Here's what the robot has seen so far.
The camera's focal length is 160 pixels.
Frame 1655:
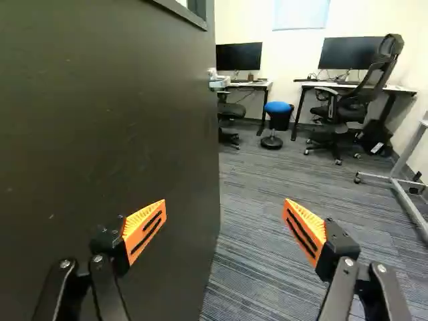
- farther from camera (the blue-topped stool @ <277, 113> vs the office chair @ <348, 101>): The blue-topped stool.
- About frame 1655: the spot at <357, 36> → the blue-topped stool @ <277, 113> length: 1.34 m.
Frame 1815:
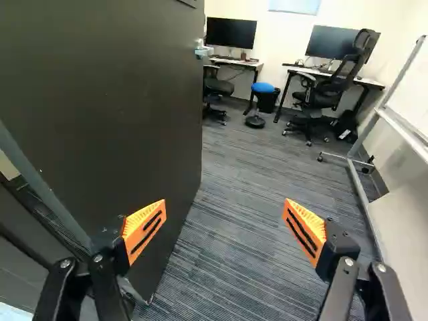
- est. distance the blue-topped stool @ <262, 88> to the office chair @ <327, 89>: 0.75 m.
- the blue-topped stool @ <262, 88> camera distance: 2.10 m.
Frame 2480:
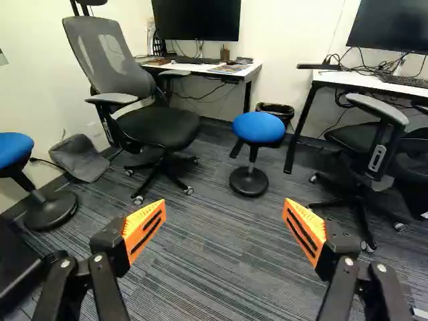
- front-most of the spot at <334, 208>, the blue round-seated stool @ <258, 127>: The blue round-seated stool @ <258, 127>.
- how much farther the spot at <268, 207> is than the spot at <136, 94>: 0.18 m.
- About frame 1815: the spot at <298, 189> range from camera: 1.49 m.
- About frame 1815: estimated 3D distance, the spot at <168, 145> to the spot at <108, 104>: 0.31 m.
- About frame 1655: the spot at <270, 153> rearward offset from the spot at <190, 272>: 1.60 m.
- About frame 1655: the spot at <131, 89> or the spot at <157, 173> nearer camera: The spot at <131, 89>.
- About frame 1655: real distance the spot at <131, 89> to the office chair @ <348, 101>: 2.09 m.
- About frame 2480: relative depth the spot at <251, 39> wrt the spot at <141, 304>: 0.73 m.
